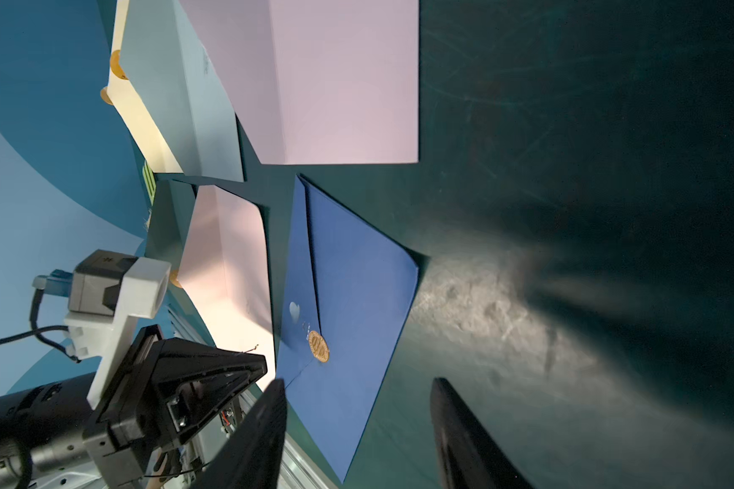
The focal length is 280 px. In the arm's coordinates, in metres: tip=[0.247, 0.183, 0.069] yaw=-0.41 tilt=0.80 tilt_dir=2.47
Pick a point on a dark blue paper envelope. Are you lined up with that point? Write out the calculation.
Dark blue paper envelope: pixel (350, 285)
Spot straight below the gripper: (445, 322)
Offset right in the image ≈ -0.066 m
Offset up in the image ≈ -0.004 m
Image right, in the arm's axes = (cos(yaw), sin(yaw)) = (cos(-0.41), sin(-0.41)) = (0.917, -0.399)
Image up, in the arm's axes = (-sin(yaw), cos(yaw)) = (0.399, 0.917)
Move = offset right * image right + offset up * image up = -0.066 * (0.917, -0.399) + (-0.004) * (0.399, 0.917) = (-0.062, 0.023) m
Goal = tip + move = (0.247, 0.183) + (-0.062, 0.023) = (0.185, 0.206) m
Length of the move = sqrt((-0.062)^2 + 0.023^2) = 0.066 m
Lined up (within 0.02 m)? 0.066 >= 0.02, so no
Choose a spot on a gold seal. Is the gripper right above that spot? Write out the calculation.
Gold seal: pixel (319, 348)
Spot straight below the gripper: (445, 322)
Offset right in the image ≈ -0.102 m
Offset up in the image ≈ -0.067 m
Image right, in the arm's axes = (cos(yaw), sin(yaw)) = (cos(-0.41), sin(-0.41)) = (0.917, -0.399)
Image up, in the arm's axes = (-sin(yaw), cos(yaw)) = (0.399, 0.917)
Move = offset right * image right + offset up * image up = -0.102 * (0.917, -0.399) + (-0.067) * (0.399, 0.917) = (-0.120, -0.021) m
Goal = tip + move = (0.247, 0.183) + (-0.120, -0.021) = (0.127, 0.162) m
Length of the move = sqrt((-0.120)^2 + (-0.021)^2) = 0.122 m
Lined up (within 0.02 m)? 0.122 >= 0.02, so no
